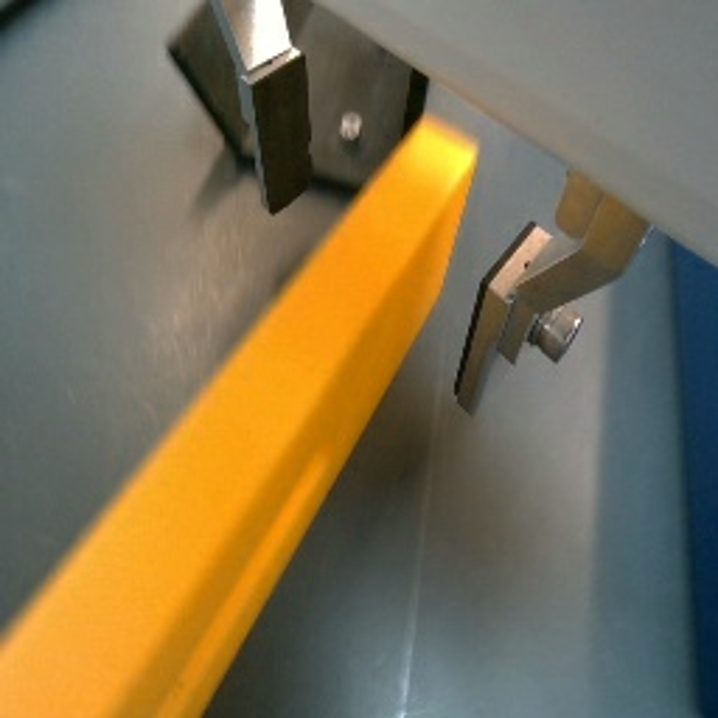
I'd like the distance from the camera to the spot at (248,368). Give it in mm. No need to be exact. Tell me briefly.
I'd estimate 91 mm.
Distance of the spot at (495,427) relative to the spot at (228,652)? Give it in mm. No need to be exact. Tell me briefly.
Estimated: 98 mm.
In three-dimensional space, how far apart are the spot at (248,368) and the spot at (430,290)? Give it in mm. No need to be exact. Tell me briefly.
My estimate is 78 mm.
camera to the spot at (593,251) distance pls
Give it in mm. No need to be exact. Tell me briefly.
About 84 mm.
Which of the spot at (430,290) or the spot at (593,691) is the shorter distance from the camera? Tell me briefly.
the spot at (593,691)
